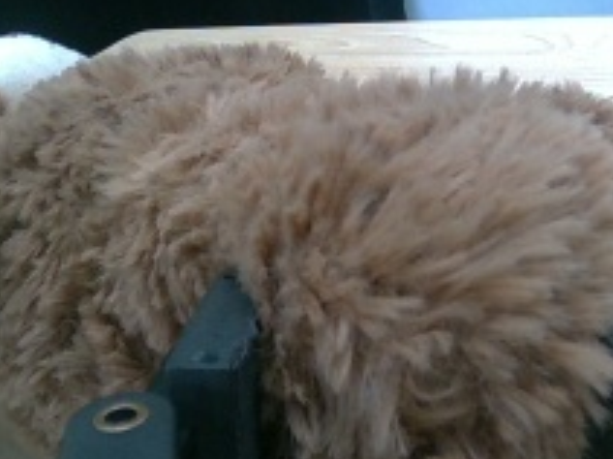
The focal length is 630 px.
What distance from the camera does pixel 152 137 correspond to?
0.409 ft

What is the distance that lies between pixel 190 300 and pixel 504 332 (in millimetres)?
48

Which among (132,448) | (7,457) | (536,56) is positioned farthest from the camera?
(536,56)

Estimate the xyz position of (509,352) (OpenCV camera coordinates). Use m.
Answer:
(0.024, 0.015, 0.073)

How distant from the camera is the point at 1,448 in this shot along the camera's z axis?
23.9 cm

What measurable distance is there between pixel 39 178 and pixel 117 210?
51 mm

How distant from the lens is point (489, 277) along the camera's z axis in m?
0.076

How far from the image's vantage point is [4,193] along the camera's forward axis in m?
0.168

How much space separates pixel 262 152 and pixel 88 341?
0.171 ft

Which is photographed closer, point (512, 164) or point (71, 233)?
point (512, 164)

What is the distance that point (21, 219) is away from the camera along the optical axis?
15.7 cm

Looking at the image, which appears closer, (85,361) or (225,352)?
(225,352)

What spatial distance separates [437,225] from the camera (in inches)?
3.16

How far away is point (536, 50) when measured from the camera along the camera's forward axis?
39.4cm

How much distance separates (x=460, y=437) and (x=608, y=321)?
0.023 m

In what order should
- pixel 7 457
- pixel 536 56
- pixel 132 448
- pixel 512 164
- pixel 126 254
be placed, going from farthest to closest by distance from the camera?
pixel 536 56 → pixel 7 457 → pixel 126 254 → pixel 512 164 → pixel 132 448

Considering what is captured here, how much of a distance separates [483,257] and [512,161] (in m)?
0.016

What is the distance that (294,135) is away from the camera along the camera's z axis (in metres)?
0.094

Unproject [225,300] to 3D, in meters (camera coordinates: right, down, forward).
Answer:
(-0.011, 0.010, 0.087)

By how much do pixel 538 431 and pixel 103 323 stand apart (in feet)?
0.256

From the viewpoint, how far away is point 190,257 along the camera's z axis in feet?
0.319

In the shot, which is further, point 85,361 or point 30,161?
point 30,161

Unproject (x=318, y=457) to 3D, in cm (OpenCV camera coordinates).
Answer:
(0.2, 2.9, 7.9)
